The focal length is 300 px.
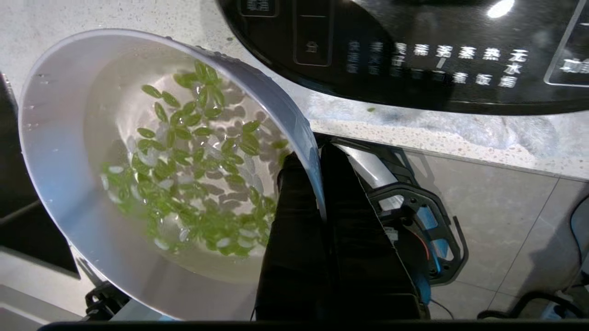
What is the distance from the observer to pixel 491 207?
4.222 feet

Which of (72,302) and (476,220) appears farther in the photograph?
(476,220)

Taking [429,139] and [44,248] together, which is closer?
[429,139]

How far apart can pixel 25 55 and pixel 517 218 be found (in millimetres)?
1669

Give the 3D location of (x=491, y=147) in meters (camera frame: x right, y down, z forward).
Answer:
(0.213, -0.022, 0.320)

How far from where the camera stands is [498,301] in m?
1.463

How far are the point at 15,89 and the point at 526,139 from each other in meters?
0.777

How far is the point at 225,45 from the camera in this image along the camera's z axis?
1.196ft

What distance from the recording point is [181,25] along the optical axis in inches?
14.64

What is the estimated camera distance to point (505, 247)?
4.449ft

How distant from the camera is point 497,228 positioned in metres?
1.322

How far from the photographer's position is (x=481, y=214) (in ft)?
4.313

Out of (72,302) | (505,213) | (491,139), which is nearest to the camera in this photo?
(491,139)

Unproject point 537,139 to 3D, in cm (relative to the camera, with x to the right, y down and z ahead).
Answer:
(24.9, -2.9, 30.2)

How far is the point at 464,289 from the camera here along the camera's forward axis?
1487 mm

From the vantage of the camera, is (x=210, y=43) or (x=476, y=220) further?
(x=476, y=220)

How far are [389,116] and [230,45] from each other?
208mm

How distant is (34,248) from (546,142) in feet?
3.936

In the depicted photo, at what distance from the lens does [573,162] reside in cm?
30.4

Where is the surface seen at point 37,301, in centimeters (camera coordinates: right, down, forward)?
(-73.5, 38.1, 84.1)

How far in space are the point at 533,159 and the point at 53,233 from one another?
117.4 cm

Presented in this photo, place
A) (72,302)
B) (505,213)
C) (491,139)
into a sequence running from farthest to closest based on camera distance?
1. (505,213)
2. (72,302)
3. (491,139)

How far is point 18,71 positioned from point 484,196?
4.984ft
